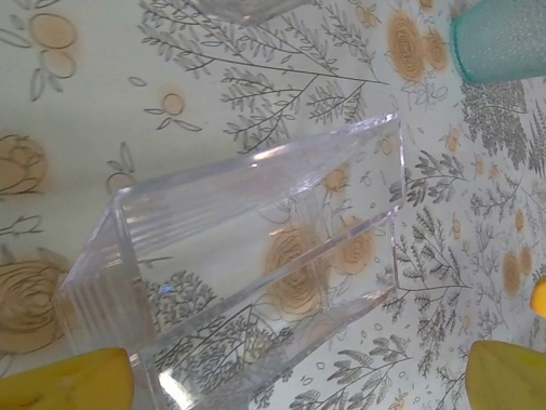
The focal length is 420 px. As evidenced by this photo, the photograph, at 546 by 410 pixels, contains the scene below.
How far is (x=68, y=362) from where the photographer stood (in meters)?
0.085

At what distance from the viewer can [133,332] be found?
0.133m

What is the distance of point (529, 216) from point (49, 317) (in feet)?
1.381

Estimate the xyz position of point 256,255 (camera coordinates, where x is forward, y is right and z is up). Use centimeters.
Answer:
(17.6, -0.7, -2.1)

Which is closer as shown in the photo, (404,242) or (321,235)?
(321,235)

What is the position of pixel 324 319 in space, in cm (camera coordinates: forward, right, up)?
(20.2, 2.5, -5.5)

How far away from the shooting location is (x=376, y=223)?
0.235 metres

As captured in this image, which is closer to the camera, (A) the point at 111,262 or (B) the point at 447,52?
(A) the point at 111,262

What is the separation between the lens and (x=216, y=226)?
16.4 cm

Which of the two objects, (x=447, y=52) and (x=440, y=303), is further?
(x=447, y=52)

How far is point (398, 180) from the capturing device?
0.252m

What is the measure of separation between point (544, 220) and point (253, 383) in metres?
0.399

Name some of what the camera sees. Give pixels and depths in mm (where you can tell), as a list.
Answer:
- pale teal cup (542,16): 259 mm
- clear acrylic box (255,276)

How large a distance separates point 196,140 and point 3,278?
0.255 ft

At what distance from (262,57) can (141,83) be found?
0.200 ft

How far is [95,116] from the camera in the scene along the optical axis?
0.139 meters

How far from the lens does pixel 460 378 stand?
0.925ft

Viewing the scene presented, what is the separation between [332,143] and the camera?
0.680 feet
